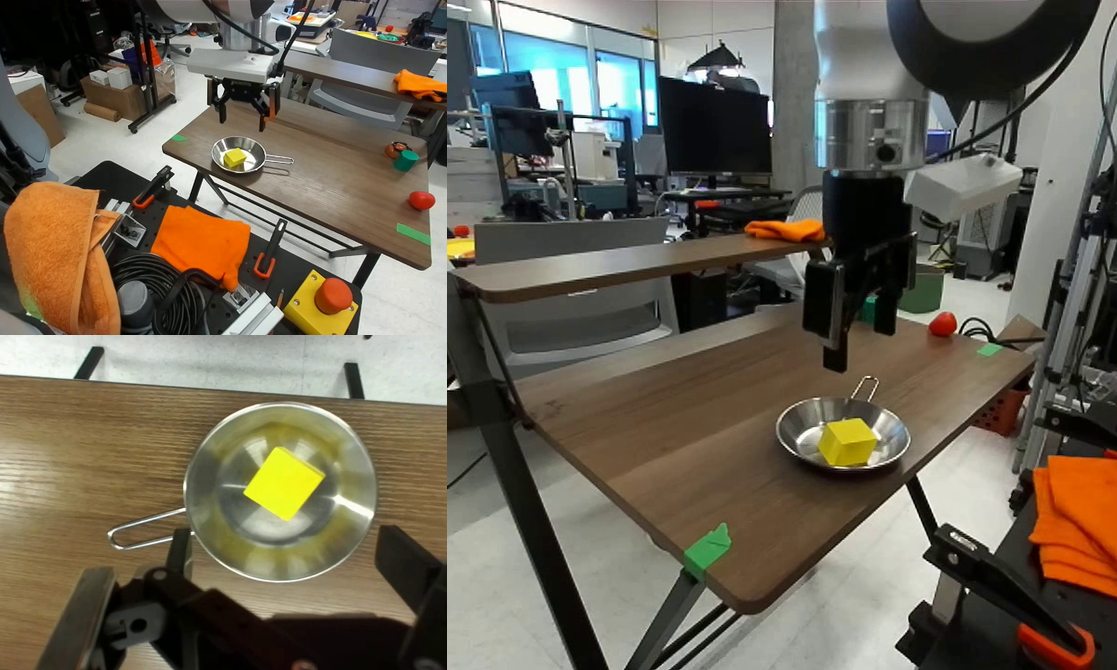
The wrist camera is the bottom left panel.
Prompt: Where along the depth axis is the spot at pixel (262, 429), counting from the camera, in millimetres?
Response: 251 millimetres.

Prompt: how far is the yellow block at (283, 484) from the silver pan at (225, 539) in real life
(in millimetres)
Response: 69 millimetres.

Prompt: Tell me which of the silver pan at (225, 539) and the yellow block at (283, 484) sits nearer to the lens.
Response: The yellow block.

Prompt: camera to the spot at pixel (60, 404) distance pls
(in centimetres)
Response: 26.3 centimetres.

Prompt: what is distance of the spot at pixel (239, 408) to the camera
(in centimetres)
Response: 25.2 centimetres.

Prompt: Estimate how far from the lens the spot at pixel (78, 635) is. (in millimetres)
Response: 87 millimetres.

